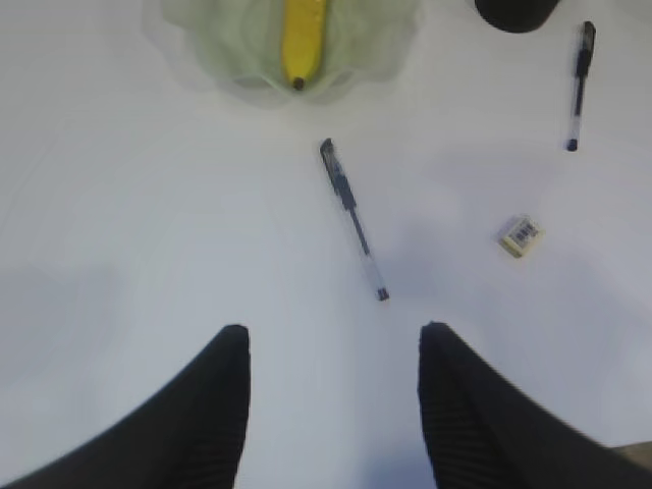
- true length of the small eraser at (520, 234): 0.03 meters
- estimated depth of the small eraser at (520, 234): 0.42 meters
